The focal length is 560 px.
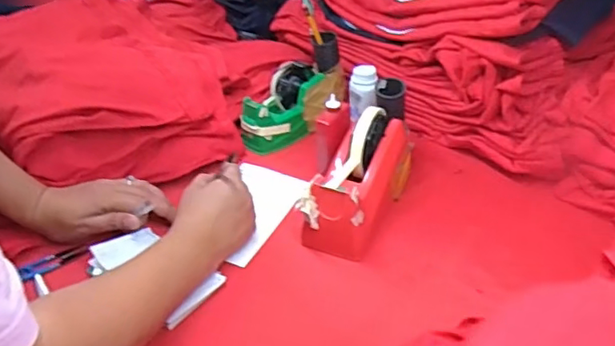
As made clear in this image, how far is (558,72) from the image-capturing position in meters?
0.695

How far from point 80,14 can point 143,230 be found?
1.713 feet

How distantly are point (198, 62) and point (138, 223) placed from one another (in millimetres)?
276

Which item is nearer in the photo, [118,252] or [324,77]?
[118,252]

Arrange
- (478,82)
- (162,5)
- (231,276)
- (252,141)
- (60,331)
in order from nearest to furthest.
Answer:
(60,331) → (231,276) → (478,82) → (252,141) → (162,5)

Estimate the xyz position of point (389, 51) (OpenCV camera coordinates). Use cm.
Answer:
(12.6, -18.6, 86.2)

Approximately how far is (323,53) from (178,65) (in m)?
0.208

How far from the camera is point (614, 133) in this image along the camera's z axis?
0.639m

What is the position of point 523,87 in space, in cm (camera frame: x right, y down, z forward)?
(26.6, -10.5, 67.9)

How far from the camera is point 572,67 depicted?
0.719 metres

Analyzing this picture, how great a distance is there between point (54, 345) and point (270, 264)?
10.92 inches

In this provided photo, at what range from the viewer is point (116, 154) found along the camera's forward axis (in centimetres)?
73.4

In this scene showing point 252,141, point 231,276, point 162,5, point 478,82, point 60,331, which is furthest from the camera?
point 162,5

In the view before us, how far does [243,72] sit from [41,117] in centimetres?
28.5

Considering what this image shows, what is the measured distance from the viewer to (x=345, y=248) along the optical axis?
0.643m

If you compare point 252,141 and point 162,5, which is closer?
point 252,141

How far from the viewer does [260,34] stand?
106.8 cm

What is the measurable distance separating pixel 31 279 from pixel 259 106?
35.1cm

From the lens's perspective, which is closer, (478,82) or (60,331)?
(60,331)

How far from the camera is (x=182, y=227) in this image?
0.593 metres

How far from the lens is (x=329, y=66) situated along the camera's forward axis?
86.7 centimetres

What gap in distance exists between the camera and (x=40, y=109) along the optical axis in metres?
0.728

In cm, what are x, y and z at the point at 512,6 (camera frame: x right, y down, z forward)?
(25.5, -20.7, 68.7)
